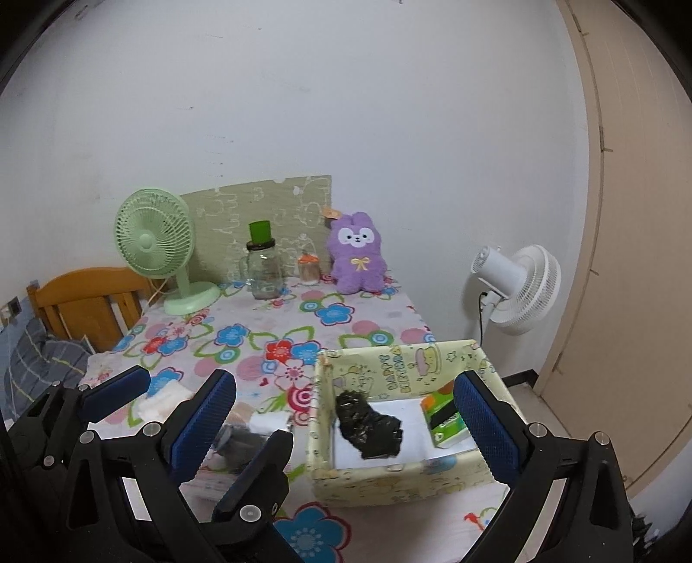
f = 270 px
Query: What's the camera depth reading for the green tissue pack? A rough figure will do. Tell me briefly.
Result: It's about 26 centimetres away.
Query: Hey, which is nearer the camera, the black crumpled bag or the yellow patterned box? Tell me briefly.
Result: The black crumpled bag is closer to the camera.
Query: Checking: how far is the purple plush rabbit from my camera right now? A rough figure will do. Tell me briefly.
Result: 64 centimetres or so.
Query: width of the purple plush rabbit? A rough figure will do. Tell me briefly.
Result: Somewhere near 13 centimetres.
